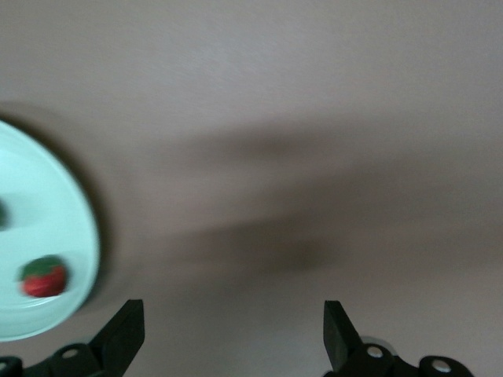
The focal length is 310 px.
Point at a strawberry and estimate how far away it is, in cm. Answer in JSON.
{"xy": [44, 275], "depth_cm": 24.6}
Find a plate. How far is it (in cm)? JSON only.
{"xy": [49, 217], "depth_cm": 25.2}
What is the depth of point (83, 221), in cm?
24.9
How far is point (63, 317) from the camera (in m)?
0.260
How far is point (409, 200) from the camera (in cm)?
25.6
